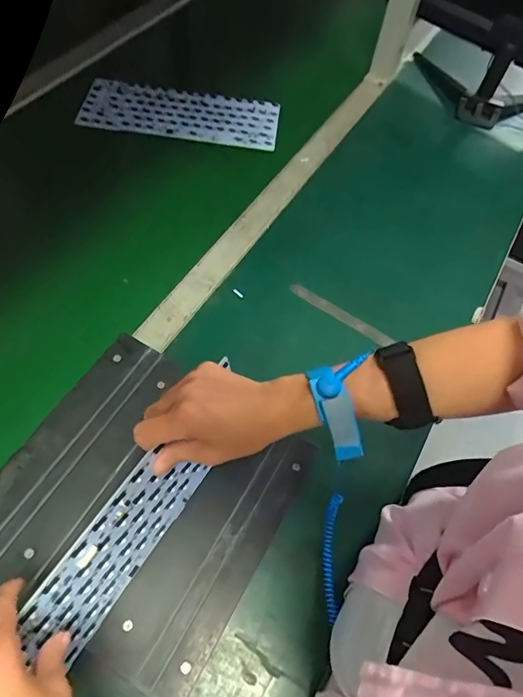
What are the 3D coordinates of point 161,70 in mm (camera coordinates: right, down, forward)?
(-255, -713, 1148)

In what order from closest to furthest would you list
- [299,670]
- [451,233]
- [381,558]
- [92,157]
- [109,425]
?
[381,558] → [299,670] → [109,425] → [92,157] → [451,233]

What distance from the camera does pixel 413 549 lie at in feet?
1.058

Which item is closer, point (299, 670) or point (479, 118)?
point (299, 670)

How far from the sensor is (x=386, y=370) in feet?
1.042

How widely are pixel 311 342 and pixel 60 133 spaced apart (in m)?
0.530

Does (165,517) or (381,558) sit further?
(165,517)

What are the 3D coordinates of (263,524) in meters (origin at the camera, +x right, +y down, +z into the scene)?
(0.002, 0.165, 0.422)

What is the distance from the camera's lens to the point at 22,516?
15.80 inches

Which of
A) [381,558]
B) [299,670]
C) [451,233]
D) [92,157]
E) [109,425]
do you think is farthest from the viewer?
[451,233]

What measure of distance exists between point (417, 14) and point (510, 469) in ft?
2.779

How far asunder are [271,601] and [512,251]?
883mm

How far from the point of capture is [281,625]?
39.4cm

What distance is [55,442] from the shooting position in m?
0.432

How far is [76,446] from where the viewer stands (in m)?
0.432

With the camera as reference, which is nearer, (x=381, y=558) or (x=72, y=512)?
(x=381, y=558)

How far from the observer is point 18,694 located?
0.214 m

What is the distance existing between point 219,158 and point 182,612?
640 millimetres

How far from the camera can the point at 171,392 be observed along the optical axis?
325 mm

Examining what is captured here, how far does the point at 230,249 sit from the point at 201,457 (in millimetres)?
360

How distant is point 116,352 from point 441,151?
648mm

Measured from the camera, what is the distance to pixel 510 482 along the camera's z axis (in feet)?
0.721

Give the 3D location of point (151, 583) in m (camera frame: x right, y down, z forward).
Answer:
(-0.096, 0.204, 0.390)
